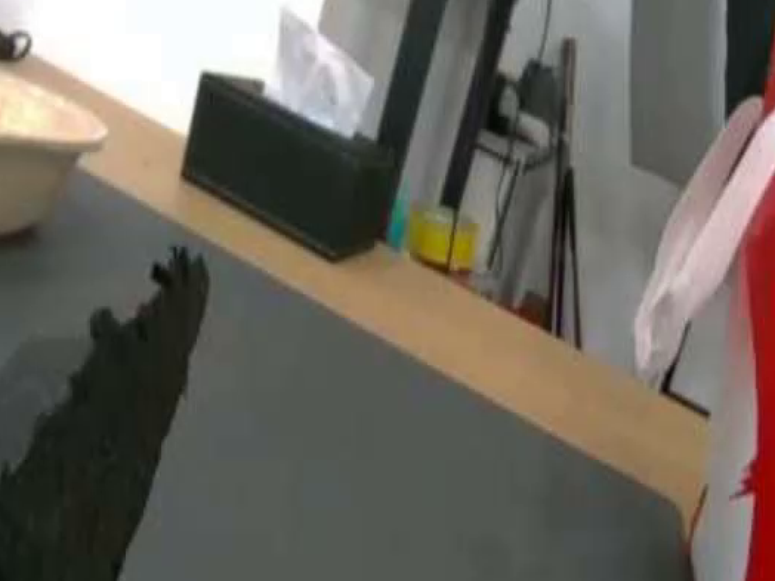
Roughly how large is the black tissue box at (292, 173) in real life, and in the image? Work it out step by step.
True size ~ 23.6 cm
Edge pixels: (191, 128), (388, 217)
Size in pixels = sqrt((388 - 191)**2 + (217 - 128)**2) = 216 px
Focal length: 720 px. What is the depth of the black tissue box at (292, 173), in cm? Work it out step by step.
Depth = focal length * true size / size in pixels = 720 * 23.6 / 216 = 78.7 cm
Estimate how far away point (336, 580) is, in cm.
37.4
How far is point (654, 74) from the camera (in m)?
1.951
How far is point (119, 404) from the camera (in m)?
0.103
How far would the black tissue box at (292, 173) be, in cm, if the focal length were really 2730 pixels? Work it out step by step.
Depth = focal length * true size / size in pixels = 2730 * 23.6 / 216 = 298.3 cm
